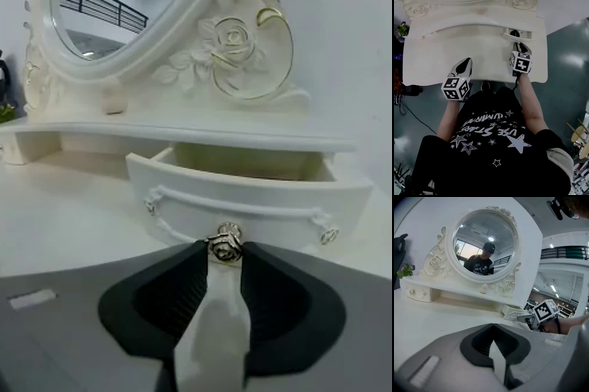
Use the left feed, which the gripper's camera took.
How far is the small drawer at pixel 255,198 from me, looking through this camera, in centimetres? 10.5 centimetres, roughly.
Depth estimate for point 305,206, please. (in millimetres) Somewhere near 98 millimetres.
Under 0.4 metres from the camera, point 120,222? Yes.
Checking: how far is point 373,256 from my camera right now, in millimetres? That's 116 millimetres.
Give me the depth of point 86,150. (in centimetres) About 37.1 centimetres from the camera.
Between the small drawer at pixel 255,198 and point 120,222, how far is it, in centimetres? That's roughly 14.9 centimetres.
